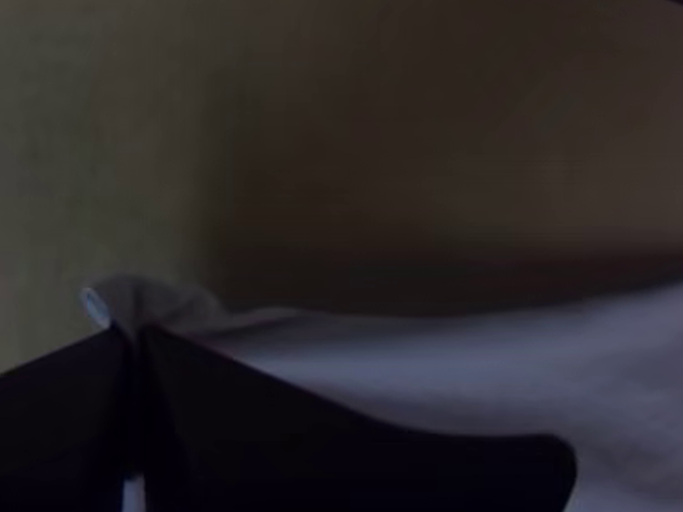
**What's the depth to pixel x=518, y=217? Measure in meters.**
0.181

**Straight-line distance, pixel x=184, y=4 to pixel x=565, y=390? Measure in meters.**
0.153

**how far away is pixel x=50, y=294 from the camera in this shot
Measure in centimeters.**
13.5

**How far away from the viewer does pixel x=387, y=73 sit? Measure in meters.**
0.174

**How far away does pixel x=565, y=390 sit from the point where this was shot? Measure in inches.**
6.9

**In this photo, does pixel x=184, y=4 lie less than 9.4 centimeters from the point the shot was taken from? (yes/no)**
No

